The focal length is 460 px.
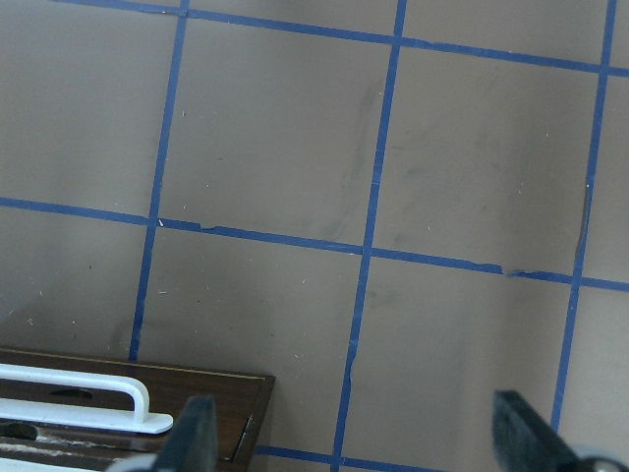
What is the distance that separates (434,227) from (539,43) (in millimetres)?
237

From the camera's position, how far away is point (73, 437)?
32.6 cm

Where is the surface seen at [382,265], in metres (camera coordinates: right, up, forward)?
(0.075, -0.031, 0.513)

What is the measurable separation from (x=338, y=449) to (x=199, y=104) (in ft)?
1.377

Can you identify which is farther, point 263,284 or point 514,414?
point 263,284

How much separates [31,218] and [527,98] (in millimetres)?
575

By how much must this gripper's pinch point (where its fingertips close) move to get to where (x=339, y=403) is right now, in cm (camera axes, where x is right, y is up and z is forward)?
(1.5, -12.9, 35.4)

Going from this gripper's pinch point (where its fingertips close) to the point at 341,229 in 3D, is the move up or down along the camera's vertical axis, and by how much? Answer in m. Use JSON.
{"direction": "up", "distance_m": 0.067}

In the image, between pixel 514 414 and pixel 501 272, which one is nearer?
pixel 514 414

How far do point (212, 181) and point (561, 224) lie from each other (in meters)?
0.395

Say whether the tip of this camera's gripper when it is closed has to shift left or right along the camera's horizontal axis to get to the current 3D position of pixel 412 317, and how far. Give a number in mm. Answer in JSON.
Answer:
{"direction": "right", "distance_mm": 96}

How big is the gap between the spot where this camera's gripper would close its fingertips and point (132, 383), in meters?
0.250

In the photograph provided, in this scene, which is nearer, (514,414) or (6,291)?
(514,414)

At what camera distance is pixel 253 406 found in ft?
1.386

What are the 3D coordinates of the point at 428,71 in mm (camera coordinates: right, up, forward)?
(127, 186, 511)

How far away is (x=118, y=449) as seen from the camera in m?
0.315

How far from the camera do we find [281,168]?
1.685ft

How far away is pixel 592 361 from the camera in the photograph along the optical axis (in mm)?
512

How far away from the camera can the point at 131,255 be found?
515 millimetres

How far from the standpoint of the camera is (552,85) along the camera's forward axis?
51.1cm

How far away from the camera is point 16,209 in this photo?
0.516 meters

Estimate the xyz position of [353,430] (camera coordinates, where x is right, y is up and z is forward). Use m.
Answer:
(0.042, -0.217, 0.515)

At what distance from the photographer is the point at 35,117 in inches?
20.28

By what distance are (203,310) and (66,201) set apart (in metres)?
0.199

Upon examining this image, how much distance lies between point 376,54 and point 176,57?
22.5 centimetres
